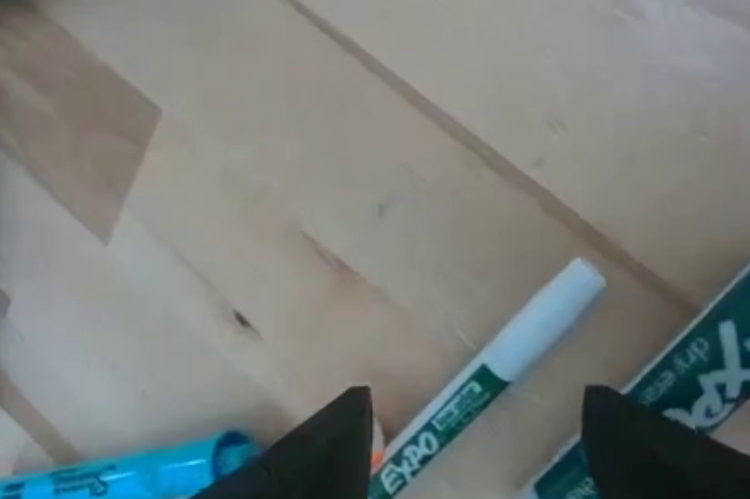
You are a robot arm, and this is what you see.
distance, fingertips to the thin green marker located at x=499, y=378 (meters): 0.014
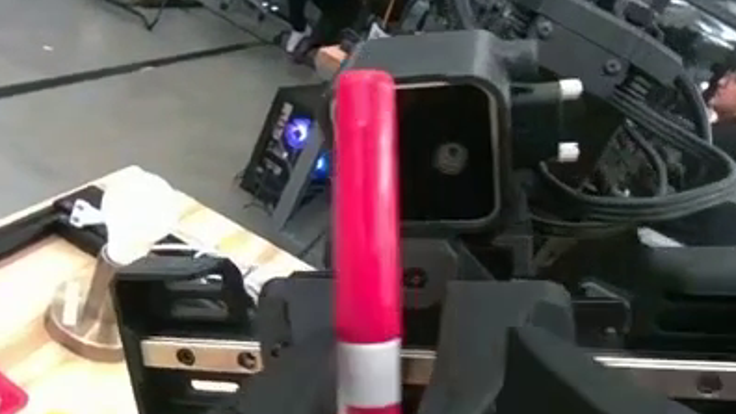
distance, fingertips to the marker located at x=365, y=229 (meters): 0.027
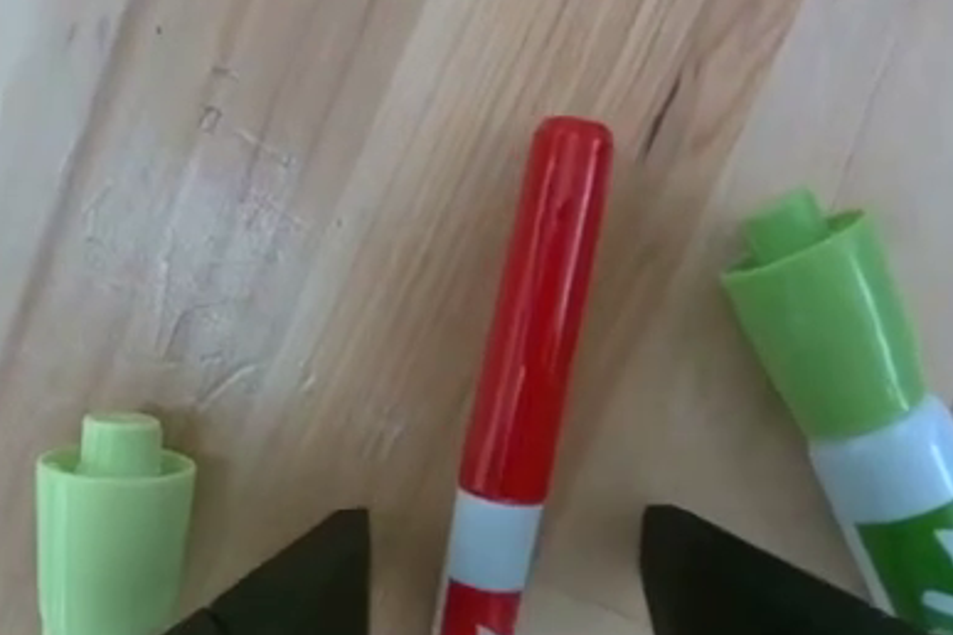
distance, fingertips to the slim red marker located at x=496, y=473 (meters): 0.017
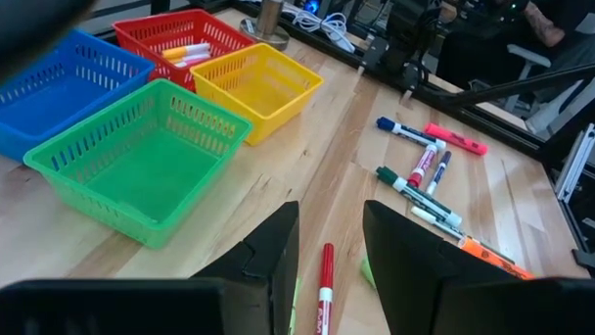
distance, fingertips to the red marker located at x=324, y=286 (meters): 0.192
